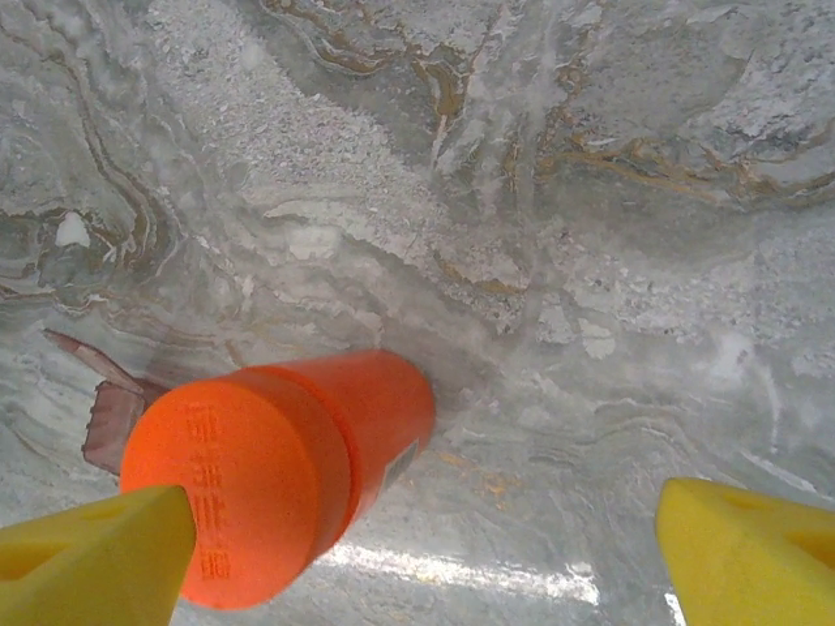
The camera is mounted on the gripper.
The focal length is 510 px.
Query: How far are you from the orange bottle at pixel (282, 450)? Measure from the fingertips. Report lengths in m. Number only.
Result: 0.033
